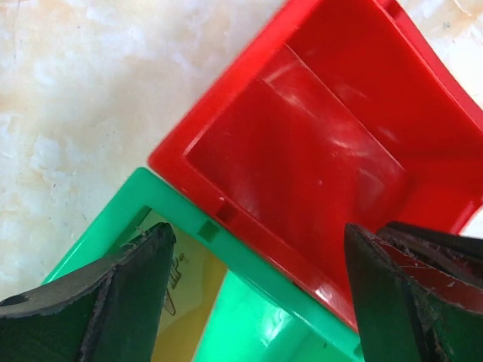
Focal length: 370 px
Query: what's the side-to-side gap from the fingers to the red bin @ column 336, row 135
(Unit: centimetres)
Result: 5.1 centimetres right.
